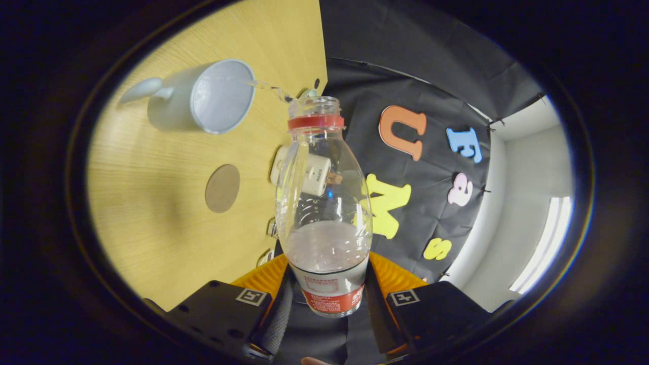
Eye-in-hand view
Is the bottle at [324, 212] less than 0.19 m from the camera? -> Yep.
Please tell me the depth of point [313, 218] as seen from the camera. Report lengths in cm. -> Approx. 8.6 cm.
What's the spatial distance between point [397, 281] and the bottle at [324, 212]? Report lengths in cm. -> Approx. 7.0 cm.
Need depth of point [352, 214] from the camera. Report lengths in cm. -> Approx. 8.8 cm.
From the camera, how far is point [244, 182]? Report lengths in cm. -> Approx. 39.2 cm.
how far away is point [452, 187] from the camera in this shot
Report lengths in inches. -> Approx. 35.3 in.
